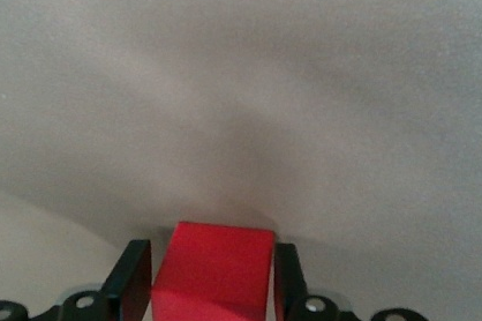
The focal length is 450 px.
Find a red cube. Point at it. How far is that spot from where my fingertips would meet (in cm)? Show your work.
Where the fingertips would meet: at (210, 286), depth ≈ 16.4 cm
Red cube: at (210, 288), depth ≈ 13.4 cm
Forward = object depth − fingertip depth = 13.4 − 16.4 = -3.0 cm
Right of the fingertips ≈ 0.2 cm
Down from the fingertips ≈ -1.1 cm
Total distance = √(forward² + right² + down²) = √((-3.0)² + 0.2² + (-1.1)²) = 3.2 cm
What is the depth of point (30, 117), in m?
0.143
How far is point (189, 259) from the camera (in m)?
0.142
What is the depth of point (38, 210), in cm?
15.8
